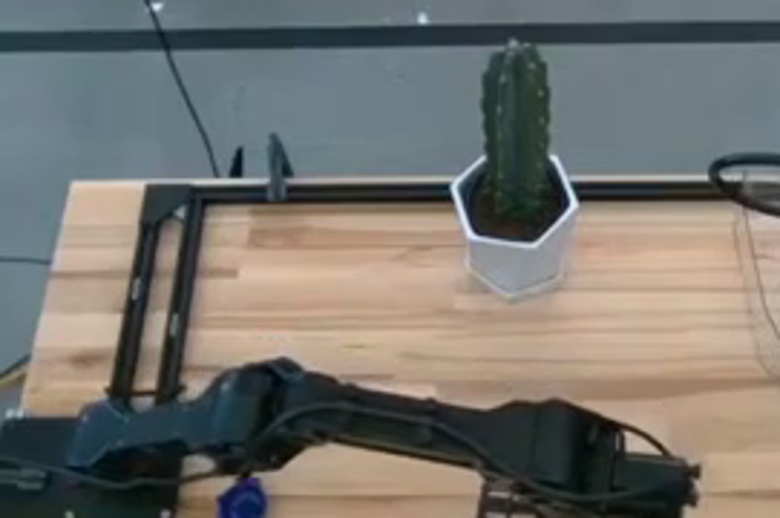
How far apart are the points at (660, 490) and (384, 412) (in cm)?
22.6
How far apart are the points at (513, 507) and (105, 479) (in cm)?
41.2
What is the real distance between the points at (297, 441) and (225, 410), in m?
0.072
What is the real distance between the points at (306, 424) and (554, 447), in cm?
18.7
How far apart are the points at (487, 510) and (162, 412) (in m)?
0.311
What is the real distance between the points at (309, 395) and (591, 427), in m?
0.225
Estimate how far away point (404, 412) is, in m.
0.699
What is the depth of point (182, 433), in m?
0.793
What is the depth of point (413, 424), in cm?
69.6
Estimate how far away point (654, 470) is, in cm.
72.6
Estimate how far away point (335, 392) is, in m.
0.701
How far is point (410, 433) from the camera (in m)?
0.693
